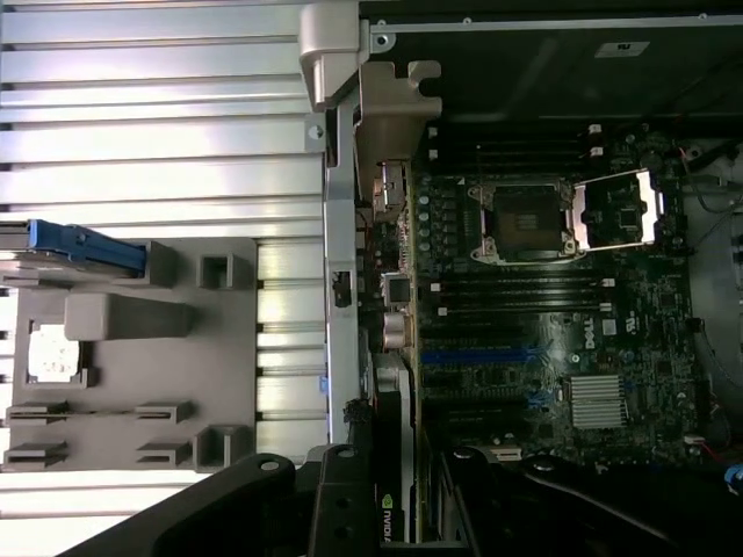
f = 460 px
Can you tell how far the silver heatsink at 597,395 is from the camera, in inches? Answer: 15.3
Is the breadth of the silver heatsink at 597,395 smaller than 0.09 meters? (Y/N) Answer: Y
